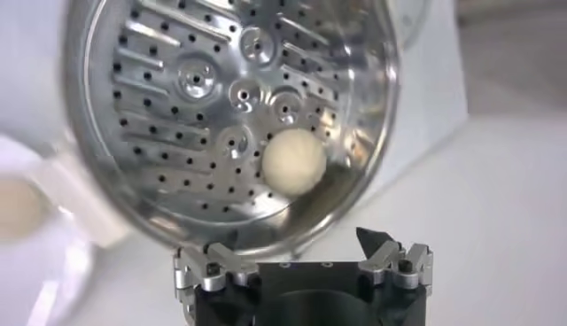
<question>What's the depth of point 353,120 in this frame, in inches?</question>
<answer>14 in</answer>
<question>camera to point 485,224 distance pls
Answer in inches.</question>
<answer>19 in</answer>
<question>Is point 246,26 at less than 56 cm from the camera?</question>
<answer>Yep</answer>
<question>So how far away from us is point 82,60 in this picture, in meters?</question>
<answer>0.22 m</answer>
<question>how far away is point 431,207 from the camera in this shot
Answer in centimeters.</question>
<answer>56 cm</answer>
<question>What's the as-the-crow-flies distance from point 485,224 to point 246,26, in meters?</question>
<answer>0.49 m</answer>
